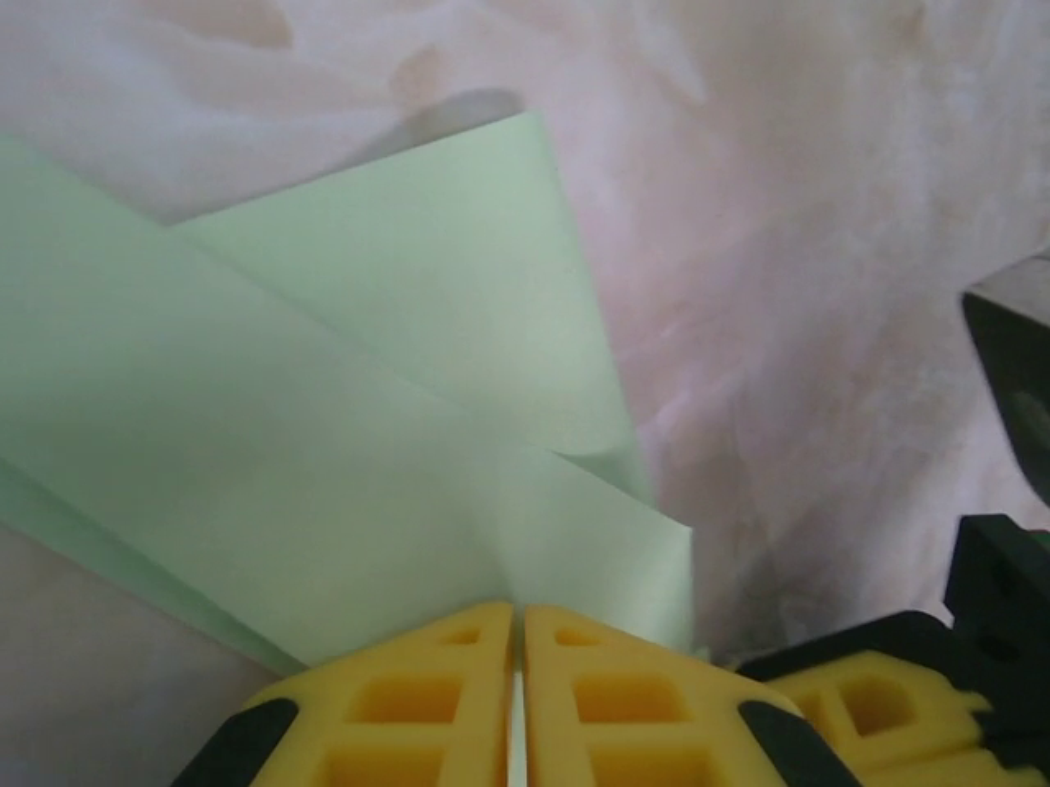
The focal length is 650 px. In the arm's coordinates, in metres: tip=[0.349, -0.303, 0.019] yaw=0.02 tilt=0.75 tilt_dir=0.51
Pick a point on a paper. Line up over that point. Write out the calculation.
Paper: at (328, 461)
Going straight down, the gripper lands at: (512, 629)
Offset right in the picture ≈ -0.027 m
Offset up in the picture ≈ 0.029 m
Picture right, in the arm's axes = (cos(yaw), sin(yaw)) = (cos(0.02), sin(0.02)) = (1.000, 0.020)
Picture up, in the arm's axes = (-sin(yaw), cos(yaw)) = (-0.020, 1.000)
Move = offset right × picture right + offset up × picture up = -0.027 × (1.000, 0.020) + 0.029 × (-0.020, 1.000) = (-0.028, 0.028) m
New position = tip + move = (0.349, -0.303) + (-0.028, 0.028) = (0.321, -0.275) m
Length of the move = √((-0.028)² + 0.028²) = 0.040 m
Lined up to begin with (within 0.02 m)? 0.040 ≥ 0.02, so no
